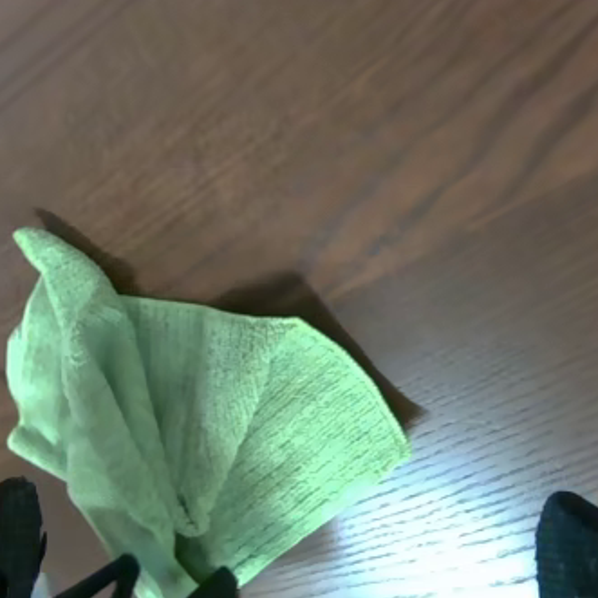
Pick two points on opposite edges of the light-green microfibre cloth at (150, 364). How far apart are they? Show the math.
True span ≈ 23.5 cm
Endpoints: (41, 230), (295, 543)
Span in the image = √((295 - 41)² + (543 - 230)²) = 403 px
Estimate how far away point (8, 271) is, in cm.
38.2
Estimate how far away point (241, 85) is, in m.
0.294
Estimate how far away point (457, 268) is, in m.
0.267
